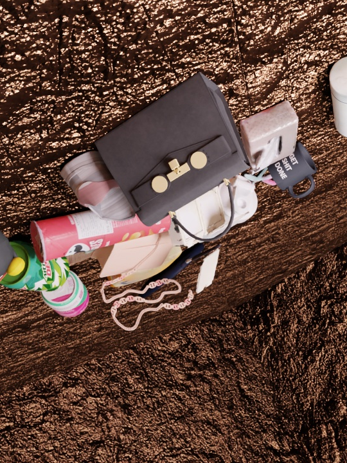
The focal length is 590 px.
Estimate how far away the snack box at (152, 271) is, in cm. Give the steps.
Opposite edges: (111, 286), (181, 252)
Physical size across the view ≈ 17.5 cm
Size in the image = √((181 - 111)² + (286 - 252)²) = 78 px
Depth = focal length × physical size / size in the image = 590 × 17.5 / 78 = 132.4 cm
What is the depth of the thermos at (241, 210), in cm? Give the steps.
Opposite edges: (248, 179), (203, 238)
Physical size across the view ≈ 15.9 cm
Size in the image = √((248 - 203)² + (238 - 179)²) = 74 px
Depth = focal length × physical size / size in the image = 590 × 15.9 / 74 = 126.8 cm
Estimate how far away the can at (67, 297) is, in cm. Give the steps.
Opposite edges: (48, 306), (82, 282)
Physical size across the view ≈ 9.3 cm
Size in the image = √((82 - 48)² + (306 - 282)²) = 42 px
Depth = focal length × physical size / size in the image = 590 × 9.3 / 42 = 130.6 cm
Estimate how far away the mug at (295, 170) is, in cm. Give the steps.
Opposite edges: (281, 159), (310, 193)
Physical size across the view ≈ 9.2 cm
Size in the image = √((310 - 281)² + (193 - 159)²) = 45 px
Depth = focal length × physical size / size in the image = 590 × 9.2 / 45 = 120.6 cm
